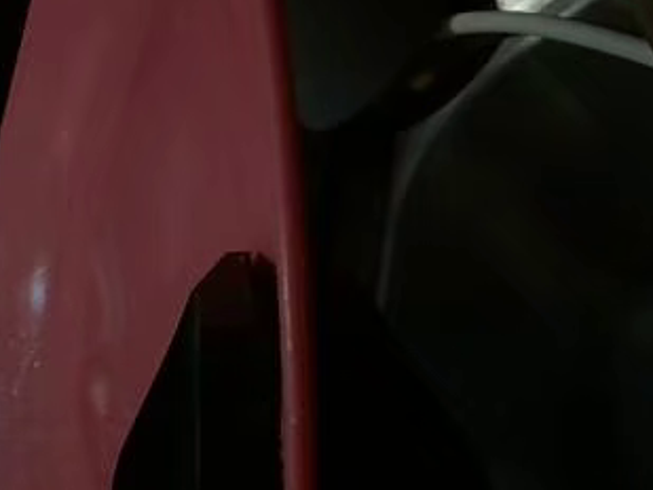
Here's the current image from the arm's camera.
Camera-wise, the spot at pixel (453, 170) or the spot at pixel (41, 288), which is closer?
The spot at pixel (41, 288).
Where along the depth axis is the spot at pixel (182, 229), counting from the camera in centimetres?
14.2 cm.
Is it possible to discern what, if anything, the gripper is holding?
No, it is too dark and unclear to tell.
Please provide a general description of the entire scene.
The photo is dark and blurry, with much of the view lost in shadow. A glossy reddish surface with a raised edge fills much of the left side, partly covered by a dark angular shape at the bottom. On the right are dark areas crossed by a pale curved band.
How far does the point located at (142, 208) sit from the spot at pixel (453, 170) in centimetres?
30.1 cm.
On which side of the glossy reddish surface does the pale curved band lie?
To its right
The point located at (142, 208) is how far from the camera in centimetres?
16.4 cm.
